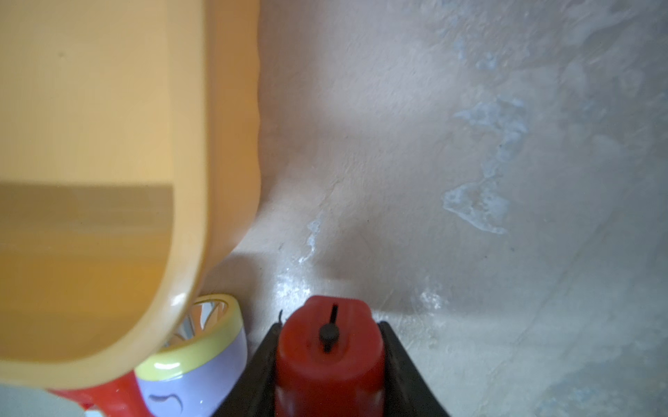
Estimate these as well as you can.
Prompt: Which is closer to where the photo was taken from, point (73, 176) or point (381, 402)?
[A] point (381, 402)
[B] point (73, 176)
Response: A

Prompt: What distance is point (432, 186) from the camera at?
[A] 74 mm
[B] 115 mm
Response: B

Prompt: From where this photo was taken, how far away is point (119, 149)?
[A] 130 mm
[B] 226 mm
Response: A

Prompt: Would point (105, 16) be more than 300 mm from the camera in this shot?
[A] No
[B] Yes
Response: A

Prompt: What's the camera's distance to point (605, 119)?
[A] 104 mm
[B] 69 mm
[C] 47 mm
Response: A

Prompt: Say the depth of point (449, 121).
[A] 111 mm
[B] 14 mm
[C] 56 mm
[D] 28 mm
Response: A

